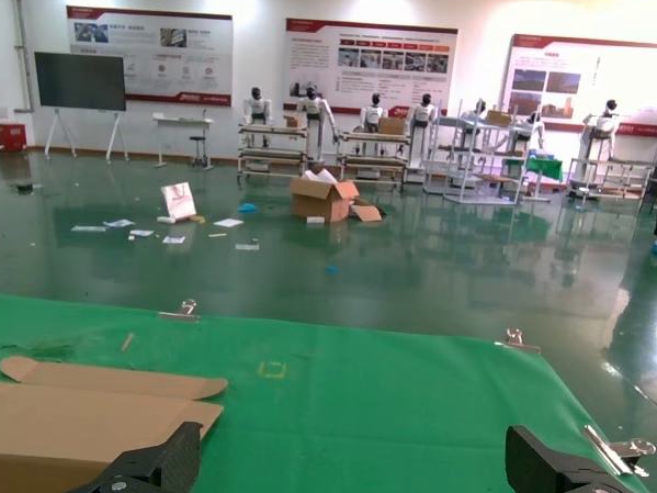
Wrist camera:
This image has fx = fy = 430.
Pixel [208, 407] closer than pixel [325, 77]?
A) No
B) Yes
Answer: B)
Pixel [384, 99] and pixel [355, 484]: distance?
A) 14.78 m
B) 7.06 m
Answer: B)
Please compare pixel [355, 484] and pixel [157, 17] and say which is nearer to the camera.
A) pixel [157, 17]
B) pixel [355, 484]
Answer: B)
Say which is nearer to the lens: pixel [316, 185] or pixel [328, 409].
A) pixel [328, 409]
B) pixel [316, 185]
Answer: A)
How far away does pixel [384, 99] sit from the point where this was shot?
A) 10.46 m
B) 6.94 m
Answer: B)
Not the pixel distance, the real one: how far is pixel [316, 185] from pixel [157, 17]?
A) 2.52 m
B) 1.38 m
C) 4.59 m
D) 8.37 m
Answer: C)
